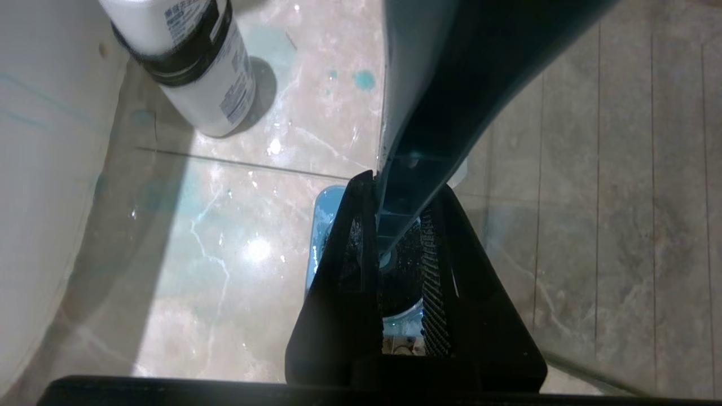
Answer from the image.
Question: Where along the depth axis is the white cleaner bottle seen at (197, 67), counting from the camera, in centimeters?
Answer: 27.8 centimeters

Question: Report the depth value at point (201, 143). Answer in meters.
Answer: 0.401 meters

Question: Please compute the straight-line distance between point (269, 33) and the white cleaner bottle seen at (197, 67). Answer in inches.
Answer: 7.0 inches

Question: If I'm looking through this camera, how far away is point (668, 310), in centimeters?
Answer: 45.2 centimeters

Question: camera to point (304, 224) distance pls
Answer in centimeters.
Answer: 40.5 centimeters

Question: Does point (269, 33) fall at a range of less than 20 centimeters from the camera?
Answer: no

